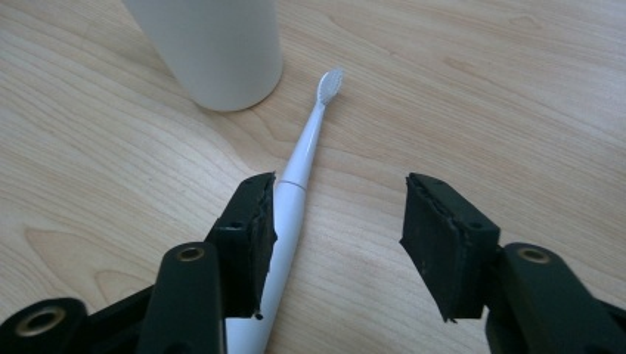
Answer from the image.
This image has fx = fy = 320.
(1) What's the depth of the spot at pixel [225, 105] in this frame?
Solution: Looks like 20.3cm.
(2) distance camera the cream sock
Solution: I don't see a cream sock.
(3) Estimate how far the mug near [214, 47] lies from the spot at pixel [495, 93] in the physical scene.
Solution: Close to 17.3cm.
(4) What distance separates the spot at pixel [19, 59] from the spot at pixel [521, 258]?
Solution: About 33.9cm.
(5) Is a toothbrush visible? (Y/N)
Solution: Y.
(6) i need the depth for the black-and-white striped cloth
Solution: There isn't a black-and-white striped cloth in this view.
